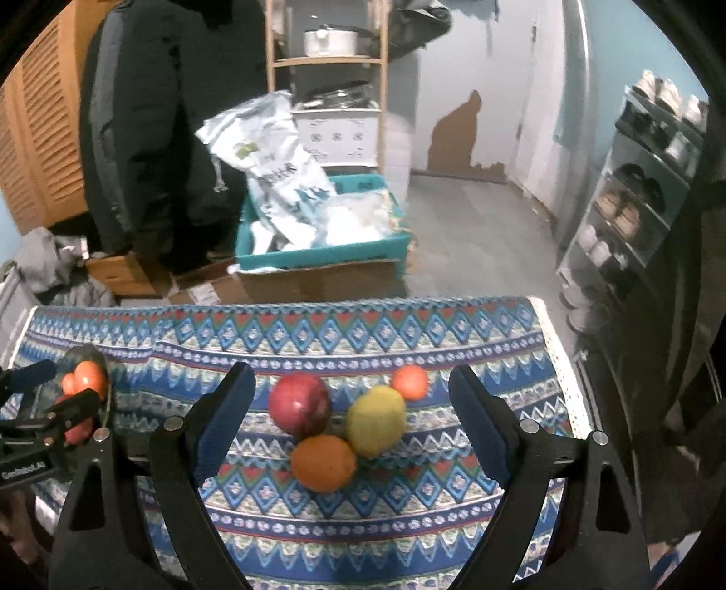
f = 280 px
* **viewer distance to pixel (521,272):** 101.0 cm
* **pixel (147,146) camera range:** 40.2 cm
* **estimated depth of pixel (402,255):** 56.8 cm
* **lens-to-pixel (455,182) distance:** 152.6 cm
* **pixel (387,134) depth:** 93.8 cm
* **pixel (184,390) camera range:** 30.2 cm
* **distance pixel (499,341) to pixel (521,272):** 83.7 cm
